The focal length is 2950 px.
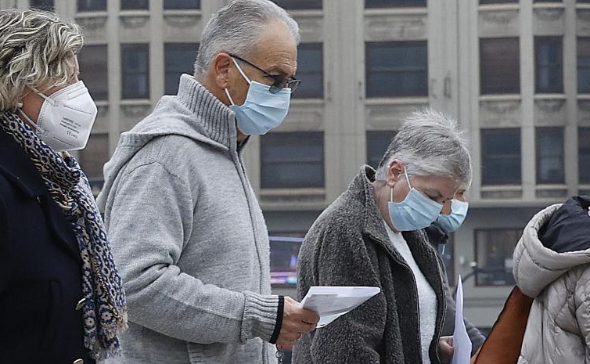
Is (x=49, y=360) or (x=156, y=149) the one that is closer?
(x=49, y=360)

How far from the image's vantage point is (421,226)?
9.98 m

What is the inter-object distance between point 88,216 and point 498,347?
4.75 meters

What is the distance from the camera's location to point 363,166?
34.5 ft

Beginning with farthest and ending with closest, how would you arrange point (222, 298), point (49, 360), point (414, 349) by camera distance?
point (414, 349) > point (222, 298) > point (49, 360)

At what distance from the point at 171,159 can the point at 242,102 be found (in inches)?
19.4

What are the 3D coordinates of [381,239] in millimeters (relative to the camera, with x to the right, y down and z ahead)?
(283, 187, 9632)

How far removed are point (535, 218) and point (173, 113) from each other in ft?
8.88

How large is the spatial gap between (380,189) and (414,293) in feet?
1.96

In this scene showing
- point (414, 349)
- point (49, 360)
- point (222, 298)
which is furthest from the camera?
point (414, 349)

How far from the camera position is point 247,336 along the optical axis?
759 cm

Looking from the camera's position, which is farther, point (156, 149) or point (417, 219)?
point (417, 219)

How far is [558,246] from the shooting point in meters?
10.4

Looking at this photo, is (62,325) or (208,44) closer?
(62,325)

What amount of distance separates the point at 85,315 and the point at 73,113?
0.43m

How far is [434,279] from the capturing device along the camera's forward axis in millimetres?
10026

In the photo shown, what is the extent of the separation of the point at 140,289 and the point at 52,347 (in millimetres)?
1626

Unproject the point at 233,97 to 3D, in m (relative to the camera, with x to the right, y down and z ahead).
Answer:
(-0.18, -0.24, 8.52)

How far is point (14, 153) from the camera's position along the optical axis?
20.0 ft

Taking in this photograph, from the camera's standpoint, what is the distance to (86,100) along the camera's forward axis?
6250 mm

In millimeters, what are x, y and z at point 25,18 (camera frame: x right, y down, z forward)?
(-565, -343, 6172)

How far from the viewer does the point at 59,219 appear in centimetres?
614

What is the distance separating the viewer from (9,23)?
6146mm
